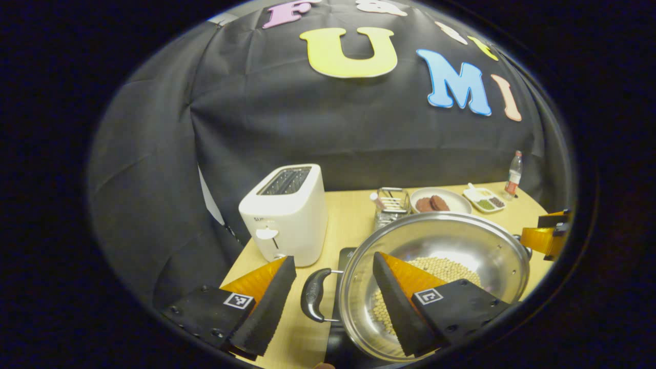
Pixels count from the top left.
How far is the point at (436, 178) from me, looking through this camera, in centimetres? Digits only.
55.1

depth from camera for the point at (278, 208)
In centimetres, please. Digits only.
23.8

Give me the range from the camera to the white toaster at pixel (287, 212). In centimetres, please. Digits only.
23.4

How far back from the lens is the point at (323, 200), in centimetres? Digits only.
39.4

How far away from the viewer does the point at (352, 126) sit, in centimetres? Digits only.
49.6

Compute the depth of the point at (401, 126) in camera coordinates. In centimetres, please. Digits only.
48.2

